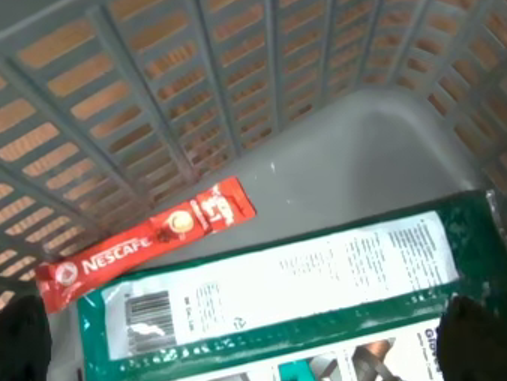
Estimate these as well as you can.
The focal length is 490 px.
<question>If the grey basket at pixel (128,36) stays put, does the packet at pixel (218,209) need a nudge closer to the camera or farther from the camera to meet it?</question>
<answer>closer</answer>
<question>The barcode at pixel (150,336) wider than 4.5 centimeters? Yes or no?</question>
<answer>no</answer>
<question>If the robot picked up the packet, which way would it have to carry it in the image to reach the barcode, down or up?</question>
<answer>down</answer>
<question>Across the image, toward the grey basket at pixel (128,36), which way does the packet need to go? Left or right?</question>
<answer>left</answer>
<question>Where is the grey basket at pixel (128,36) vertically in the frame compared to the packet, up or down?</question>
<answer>up</answer>
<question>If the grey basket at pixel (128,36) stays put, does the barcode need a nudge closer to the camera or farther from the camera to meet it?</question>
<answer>closer</answer>
